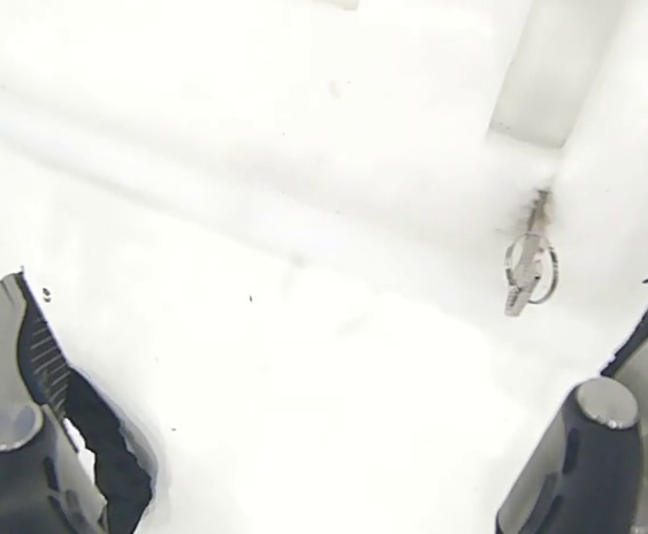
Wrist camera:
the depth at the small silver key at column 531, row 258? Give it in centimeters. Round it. 17
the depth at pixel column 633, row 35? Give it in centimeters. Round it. 14
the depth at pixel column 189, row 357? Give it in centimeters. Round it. 29
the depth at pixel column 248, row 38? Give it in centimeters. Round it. 18
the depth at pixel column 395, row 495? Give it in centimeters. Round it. 28
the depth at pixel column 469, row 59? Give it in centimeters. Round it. 16
